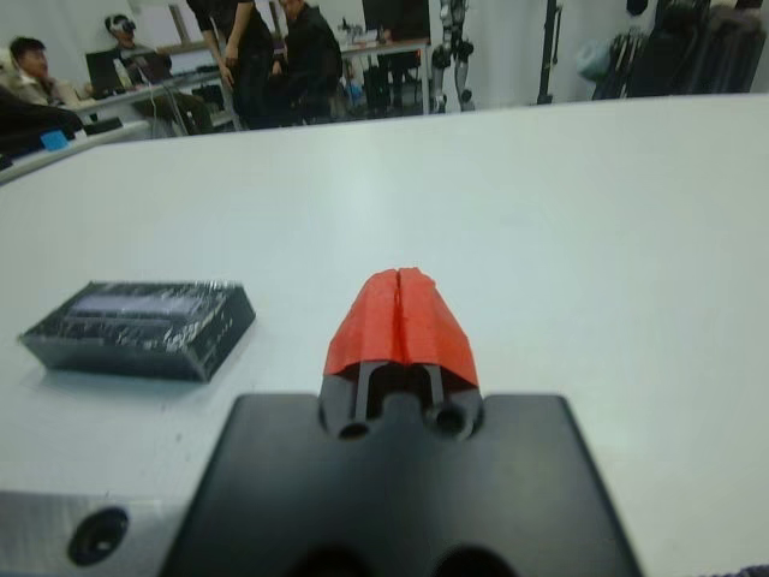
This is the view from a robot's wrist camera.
What would a ruler say the box is, lengthwise? [millimeters] Use a full sentence.
Along its longest axis, the box measures 117mm.
What's the depth of the box in this frame? [millimeters] Use a full sentence.
The box lies at roughly 187mm from the camera.
